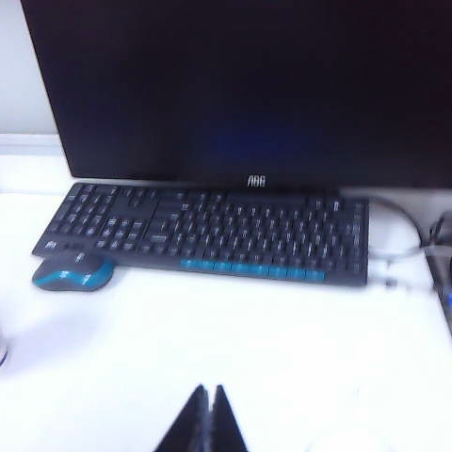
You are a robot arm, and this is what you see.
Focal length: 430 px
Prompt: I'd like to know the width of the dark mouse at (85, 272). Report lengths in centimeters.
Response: Around 4.6 cm

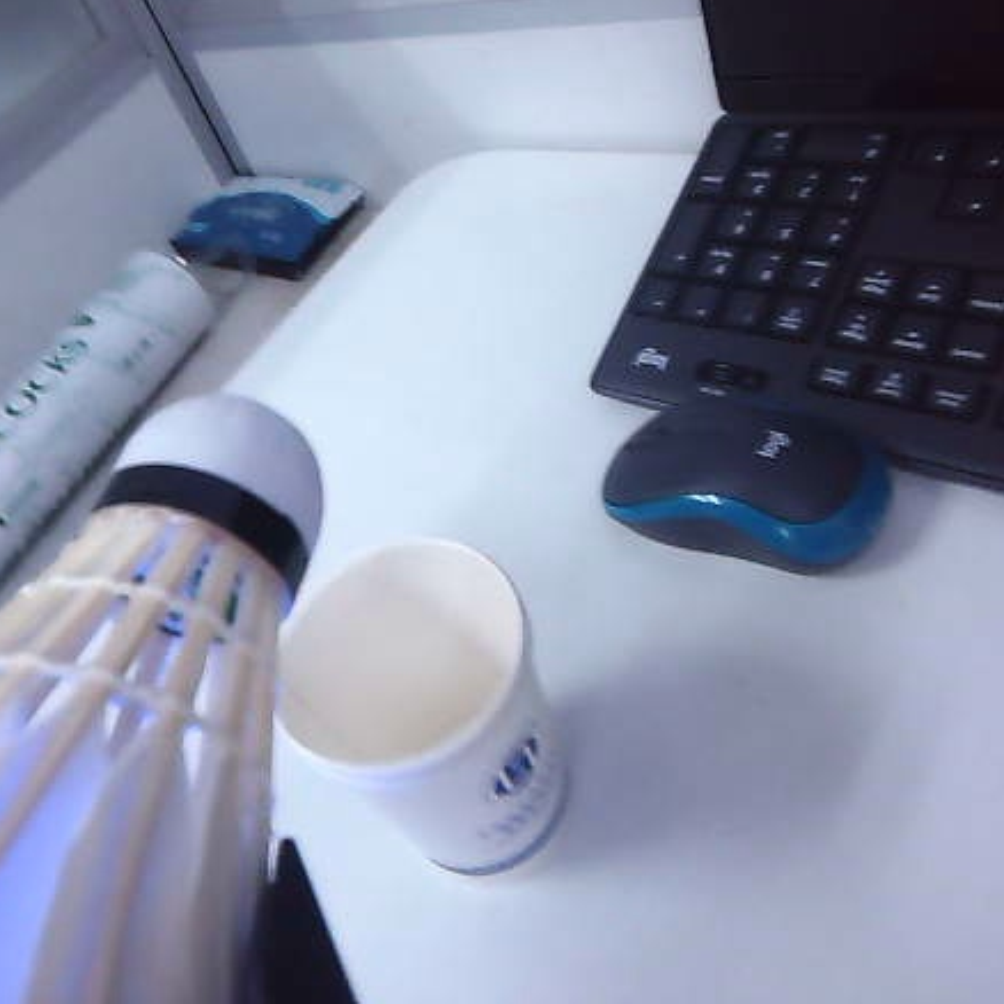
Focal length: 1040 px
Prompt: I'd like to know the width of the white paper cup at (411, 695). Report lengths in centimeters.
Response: Around 6.0 cm

